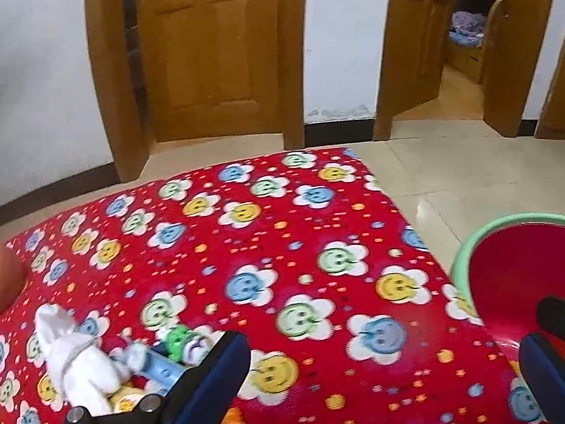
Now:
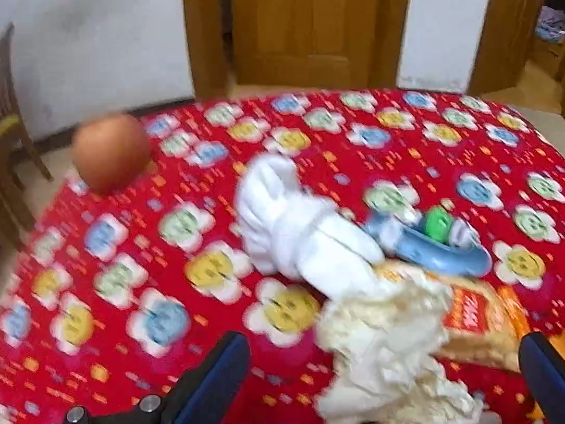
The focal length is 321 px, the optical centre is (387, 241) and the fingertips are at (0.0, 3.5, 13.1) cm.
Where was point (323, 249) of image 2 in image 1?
[77, 382]
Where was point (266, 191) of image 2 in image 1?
[41, 336]
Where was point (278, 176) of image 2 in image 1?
[45, 322]
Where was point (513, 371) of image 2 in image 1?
out of view
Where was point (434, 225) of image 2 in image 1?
[171, 345]
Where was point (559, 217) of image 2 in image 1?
[344, 301]
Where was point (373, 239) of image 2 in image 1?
[122, 365]
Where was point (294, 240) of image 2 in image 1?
[57, 377]
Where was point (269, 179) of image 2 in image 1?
[40, 327]
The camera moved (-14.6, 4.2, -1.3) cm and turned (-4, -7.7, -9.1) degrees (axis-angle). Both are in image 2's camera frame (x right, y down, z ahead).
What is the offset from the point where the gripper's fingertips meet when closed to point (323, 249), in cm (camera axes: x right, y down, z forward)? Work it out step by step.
In image 1: (77, 382)
Lens distortion: too large to triangulate
Estimated depth: about 14.3 cm
Right of the camera = (x - centre x) * depth / focal length = (323 - 387) * 14.3 / 321 = -2.9 cm
Down from the camera = (y - centre y) * depth / focal length = (249 - 241) * 14.3 / 321 = 0.4 cm
Offset = (right, down, depth) - fingertips = (-2.9, 0.4, 14.3) - (0.0, 3.5, 13.1) = (-2.9, -3.1, 1.2) cm
Between the fingers? no
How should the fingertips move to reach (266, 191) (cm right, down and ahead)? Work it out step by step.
In image 1: (41, 336)
Lens distortion: too large to triangulate
Estimated depth: about 14.4 cm
Right of the camera: about -5.8 cm
Down from the camera: about -2.4 cm
Offset = (right, down, depth) - fingertips = (-5.8, -2.4, 14.4) - (0.0, 3.5, 13.1) = (-5.8, -5.9, 1.3) cm
Between the fingers? no
